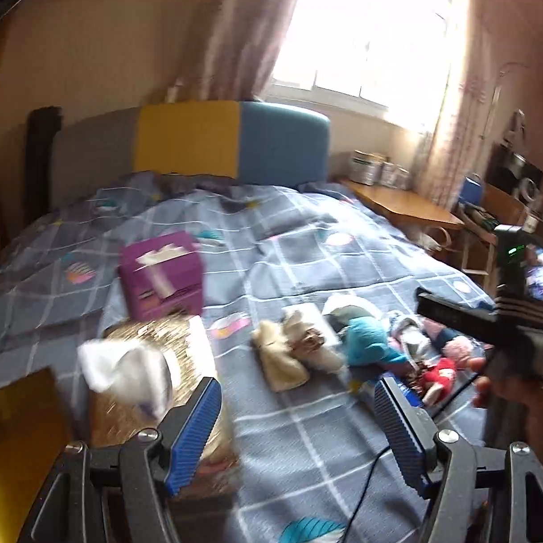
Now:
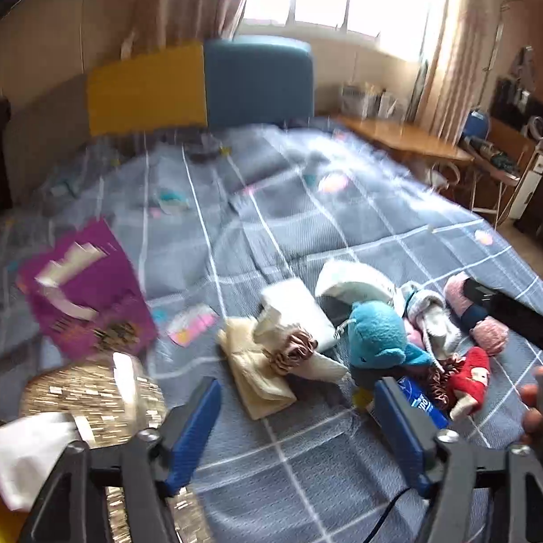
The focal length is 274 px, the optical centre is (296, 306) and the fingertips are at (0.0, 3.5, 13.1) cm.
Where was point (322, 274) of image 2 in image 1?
[328, 301]
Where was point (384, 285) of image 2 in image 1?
[374, 312]
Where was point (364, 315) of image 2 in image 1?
[358, 323]
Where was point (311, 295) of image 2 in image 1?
[320, 313]
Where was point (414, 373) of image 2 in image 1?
[395, 369]
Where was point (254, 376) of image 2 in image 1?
[280, 356]
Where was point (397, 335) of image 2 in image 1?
[381, 336]
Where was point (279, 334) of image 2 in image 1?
[300, 328]
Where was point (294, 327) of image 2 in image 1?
[310, 326]
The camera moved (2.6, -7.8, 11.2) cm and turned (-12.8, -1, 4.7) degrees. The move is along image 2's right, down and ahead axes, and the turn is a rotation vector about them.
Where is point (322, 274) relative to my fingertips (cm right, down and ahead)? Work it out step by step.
Match in image 1: (328, 301)
Lens distortion: small
Corrected for the turn = (328, 301) rotated by (12.8, 1, -4.7) degrees = (331, 236)
Parallax in y = 236 − 274 = -38 px
Pixels from centre = 236 − 306 = -70 px
Depth = (focal length × move down − pixels from centre × move ahead) ÷ parallax = (274 × (-7.8) − (-70) × 11.2) ÷ (-38) = (-2137.2 − (-784)) ÷ (-38) = -1353.2 ÷ (-38) = 35.6 cm
Right of the camera = (x − centre x) × depth ÷ focal length = (322 − 296) × 35.6 ÷ 274 = 3.4 cm
Down from the camera = (y − centre y) × depth ÷ focal length = (274 − 306) × 35.6 ÷ 274 = -4.2 cm
Offset = (right, down, depth) − fingertips = (3.4, -4.2, 35.6) − (0.0, 3.5, 13.1) = (3.4, -7.7, 22.5) cm
If I closed now, would that point be between the fingertips? no
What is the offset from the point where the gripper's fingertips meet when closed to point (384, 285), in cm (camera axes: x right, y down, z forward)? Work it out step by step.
Match in image 1: (374, 312)
Lens distortion: small
Corrected for the turn = (374, 312) rotated by (12.8, 1, -4.7) degrees = (379, 243)
Parallax in y = 243 − 285 = -42 px
Pixels from centre = 243 − 306 = -63 px
Depth = (focal length × move down − pixels from centre × move ahead) ÷ parallax = (274 × (-7.8) − (-63) × 11.2) ÷ (-42) = (-2137.2 − (-705.6)) ÷ (-42) = -1431.6 ÷ (-42) = 34.1 cm
Right of the camera ≈ 11.2 cm
Down from the camera ≈ -2.6 cm
Offset = (right, down, depth) − fingertips = (11.2, -2.6, 34.1) − (0.0, 3.5, 13.1) = (11.2, -6.1, 21.0) cm
If I closed now, would that point be between the fingertips? no
